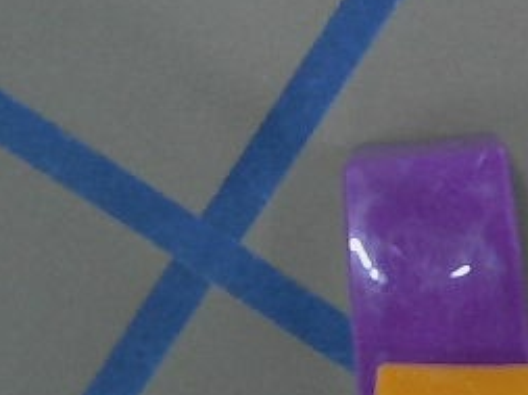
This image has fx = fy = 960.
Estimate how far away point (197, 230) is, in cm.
19.9
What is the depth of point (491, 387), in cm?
14.5
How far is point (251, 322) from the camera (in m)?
0.200
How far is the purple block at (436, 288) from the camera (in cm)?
17.3
